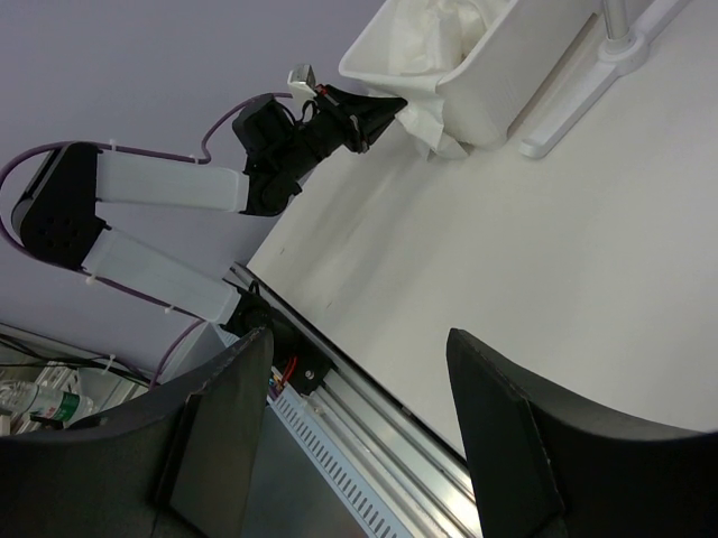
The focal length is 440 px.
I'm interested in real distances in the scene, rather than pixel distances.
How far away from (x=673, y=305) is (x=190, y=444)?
0.478 meters

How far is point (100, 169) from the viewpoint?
45.8 centimetres

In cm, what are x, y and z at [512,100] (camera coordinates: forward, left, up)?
(59.3, -20.2, 23.6)

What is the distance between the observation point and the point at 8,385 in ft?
2.961

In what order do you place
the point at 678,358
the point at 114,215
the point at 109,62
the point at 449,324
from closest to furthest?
the point at 678,358, the point at 449,324, the point at 109,62, the point at 114,215

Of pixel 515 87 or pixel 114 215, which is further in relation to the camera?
pixel 114 215

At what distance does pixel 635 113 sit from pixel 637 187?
0.113 meters

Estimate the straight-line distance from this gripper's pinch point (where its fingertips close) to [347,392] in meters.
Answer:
0.483

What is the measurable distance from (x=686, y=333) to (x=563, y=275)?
0.431ft

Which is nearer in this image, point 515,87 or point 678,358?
point 678,358

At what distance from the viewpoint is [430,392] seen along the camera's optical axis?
53.4 cm

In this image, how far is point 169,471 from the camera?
0.070 meters

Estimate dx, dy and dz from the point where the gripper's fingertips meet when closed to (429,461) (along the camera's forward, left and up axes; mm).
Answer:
(349, -76, -194)

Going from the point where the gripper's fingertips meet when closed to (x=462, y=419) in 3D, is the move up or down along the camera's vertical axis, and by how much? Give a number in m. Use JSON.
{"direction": "down", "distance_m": 0.023}

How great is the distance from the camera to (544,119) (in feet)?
1.949

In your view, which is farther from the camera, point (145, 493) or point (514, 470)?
point (514, 470)

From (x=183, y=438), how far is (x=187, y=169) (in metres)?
0.501

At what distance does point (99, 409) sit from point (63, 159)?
2.567 ft

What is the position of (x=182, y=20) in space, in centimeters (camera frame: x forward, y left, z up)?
(72.2, 30.1, 42.1)

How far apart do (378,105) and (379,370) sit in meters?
0.373

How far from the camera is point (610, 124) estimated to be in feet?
1.810

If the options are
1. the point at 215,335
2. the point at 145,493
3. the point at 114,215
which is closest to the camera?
the point at 145,493

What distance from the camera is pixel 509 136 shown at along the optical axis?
0.641 meters

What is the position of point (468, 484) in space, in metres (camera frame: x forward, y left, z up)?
(0.460, -0.111, -0.223)

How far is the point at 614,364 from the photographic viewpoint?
1.409 feet

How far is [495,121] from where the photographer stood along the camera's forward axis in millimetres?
595

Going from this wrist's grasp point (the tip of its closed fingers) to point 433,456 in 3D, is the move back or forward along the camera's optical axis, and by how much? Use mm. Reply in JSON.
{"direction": "forward", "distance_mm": 346}
